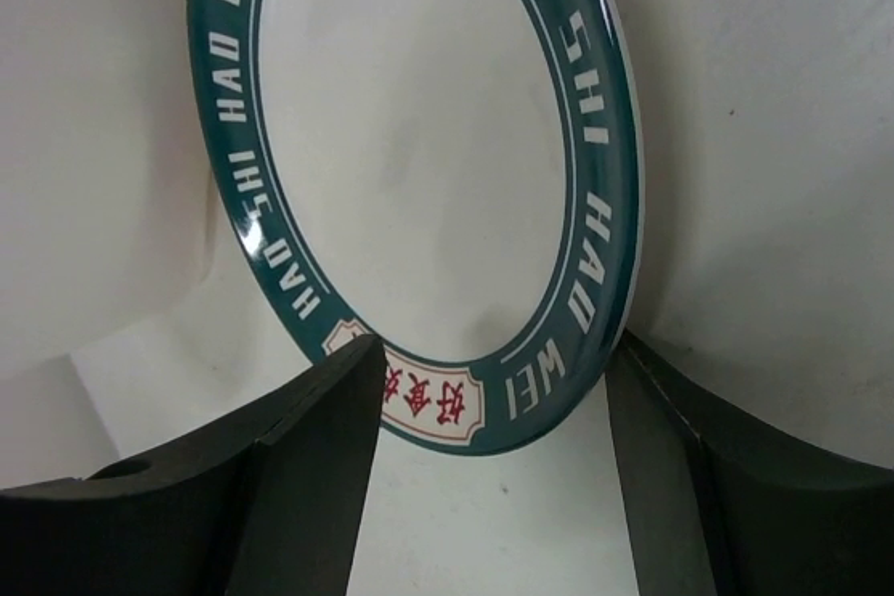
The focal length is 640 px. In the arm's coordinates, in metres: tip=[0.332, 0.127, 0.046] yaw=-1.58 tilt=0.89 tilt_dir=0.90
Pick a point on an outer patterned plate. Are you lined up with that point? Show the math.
Outer patterned plate: pixel (411, 76)
Where the gripper would land if lowered vertically: (526, 328)
Offset right in the image: about -0.039 m
Offset up in the image: about 0.058 m
Image right, in the arm's axes = (cos(yaw), sin(yaw)) = (cos(-1.58), sin(-1.58)) = (-0.009, -1.000)
Image up, in the arm's axes = (-sin(yaw), cos(yaw)) = (1.000, -0.009)
Move = offset right * image right + offset up * image up = -0.039 * (-0.009, -1.000) + 0.058 * (1.000, -0.009) = (0.058, 0.038) m
Target = tip + move = (0.332, 0.127) + (0.058, 0.038) = (0.390, 0.165) m
Length of the move = sqrt(0.058^2 + 0.038^2) = 0.069 m
Lined up (within 0.02 m)? 0.069 >= 0.02, so no
